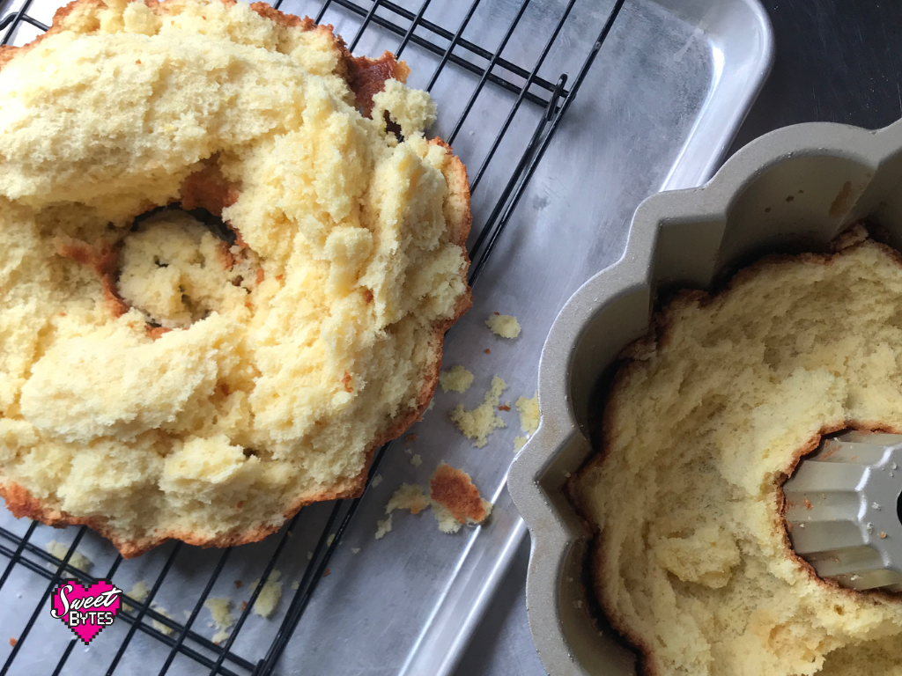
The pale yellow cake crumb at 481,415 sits 0.40 meters from the camera.
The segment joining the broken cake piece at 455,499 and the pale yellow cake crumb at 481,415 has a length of 0.04 meters.
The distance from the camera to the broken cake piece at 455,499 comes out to 0.39 meters.
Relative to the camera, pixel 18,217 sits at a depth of 0.35 meters.
